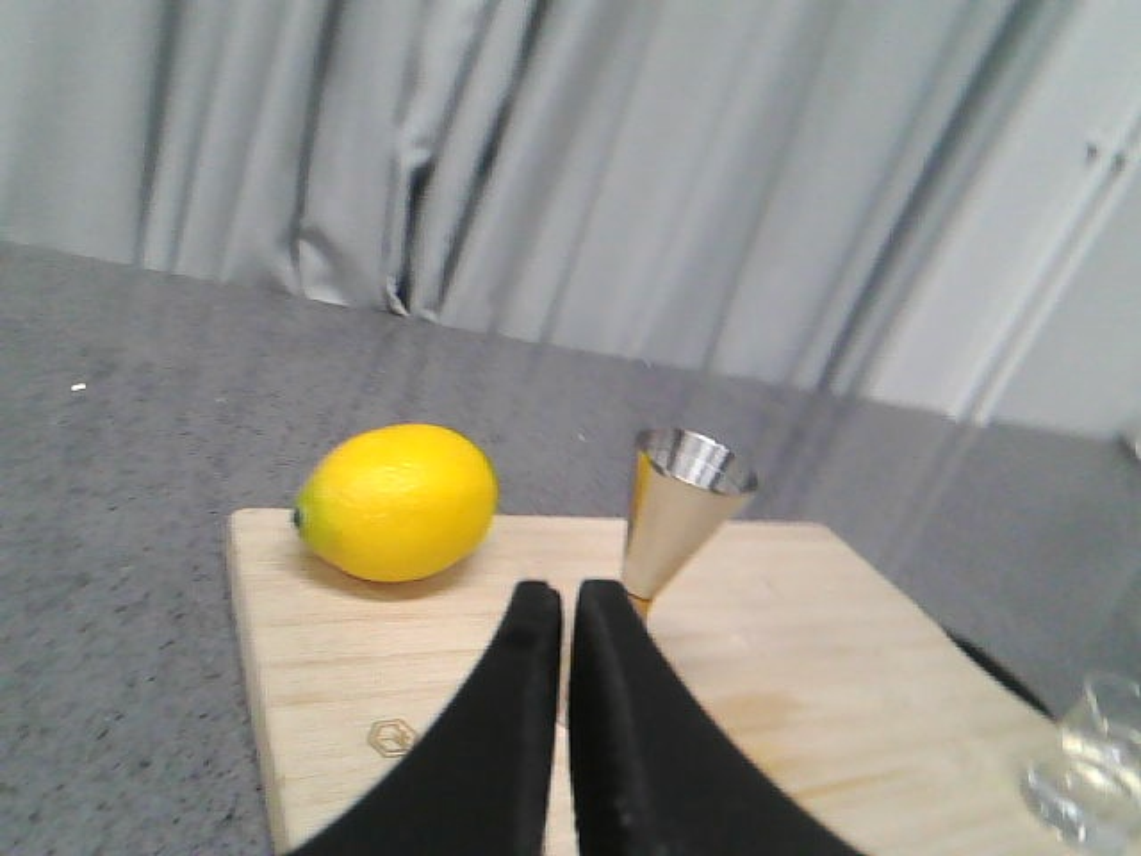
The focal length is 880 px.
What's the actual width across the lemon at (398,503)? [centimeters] Somewhere near 8.1 centimeters.
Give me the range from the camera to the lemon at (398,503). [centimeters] 34.8 centimeters.
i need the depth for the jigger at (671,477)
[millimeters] Estimated at 296 millimeters.
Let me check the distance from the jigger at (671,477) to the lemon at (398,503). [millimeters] It's about 116 millimeters.
